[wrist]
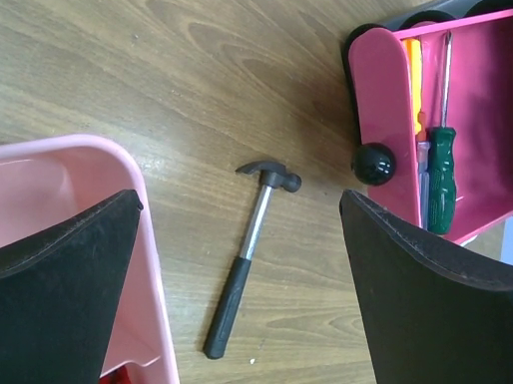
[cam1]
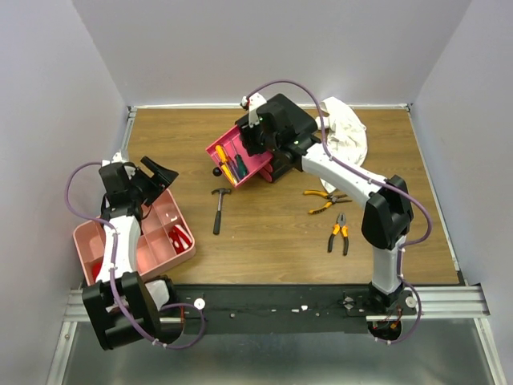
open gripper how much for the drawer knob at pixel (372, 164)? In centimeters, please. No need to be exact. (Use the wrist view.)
3 centimeters, roughly.
